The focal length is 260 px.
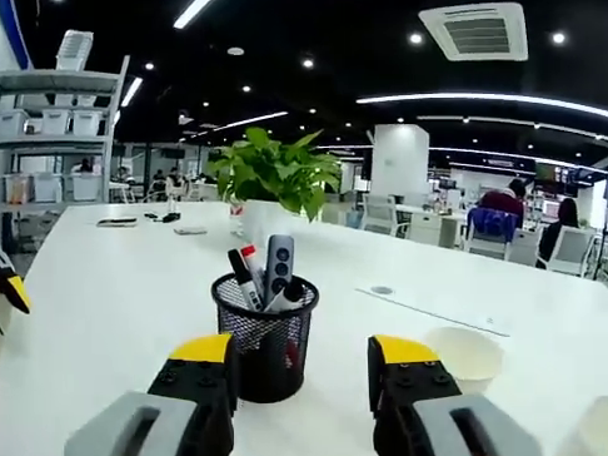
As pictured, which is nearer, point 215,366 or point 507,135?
point 215,366

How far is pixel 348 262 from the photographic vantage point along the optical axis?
0.656 m

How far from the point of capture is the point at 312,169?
0.718m

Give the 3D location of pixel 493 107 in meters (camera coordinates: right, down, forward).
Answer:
(3.427, -2.123, 3.456)

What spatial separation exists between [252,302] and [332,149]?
5.569 metres

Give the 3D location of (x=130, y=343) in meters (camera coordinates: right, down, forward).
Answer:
(-0.196, 0.134, 0.232)

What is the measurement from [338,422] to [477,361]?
12.1 centimetres

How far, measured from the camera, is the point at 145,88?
145.36 inches

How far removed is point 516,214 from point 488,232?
0.419m

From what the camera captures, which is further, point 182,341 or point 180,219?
point 180,219

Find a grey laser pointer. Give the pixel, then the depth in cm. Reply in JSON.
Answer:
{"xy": [278, 266], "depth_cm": 24.2}

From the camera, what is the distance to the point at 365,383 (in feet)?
0.750

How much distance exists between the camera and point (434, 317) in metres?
0.372

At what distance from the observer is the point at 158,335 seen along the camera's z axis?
26.4cm

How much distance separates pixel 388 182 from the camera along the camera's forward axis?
5.061 meters

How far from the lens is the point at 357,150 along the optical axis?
5.445 m

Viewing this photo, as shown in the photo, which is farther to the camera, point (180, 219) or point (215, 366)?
point (180, 219)

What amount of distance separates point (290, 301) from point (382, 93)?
468.1 cm
